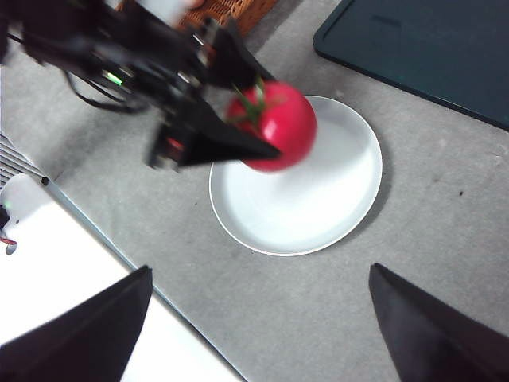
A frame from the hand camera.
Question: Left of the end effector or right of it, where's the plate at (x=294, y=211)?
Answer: Pretty sure it's right.

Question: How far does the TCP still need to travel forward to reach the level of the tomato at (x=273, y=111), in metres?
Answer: Roughly 0.185 metres ahead of the tips.

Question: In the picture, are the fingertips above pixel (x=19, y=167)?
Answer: No.

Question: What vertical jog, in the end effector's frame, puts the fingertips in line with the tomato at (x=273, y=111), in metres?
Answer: You'd move 0.027 metres up.

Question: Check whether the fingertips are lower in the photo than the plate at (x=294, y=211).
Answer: Yes.

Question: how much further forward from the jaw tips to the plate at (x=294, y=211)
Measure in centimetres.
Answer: 23.7 centimetres or so.

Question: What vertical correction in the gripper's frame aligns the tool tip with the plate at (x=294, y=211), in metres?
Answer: Move 0.084 metres down.

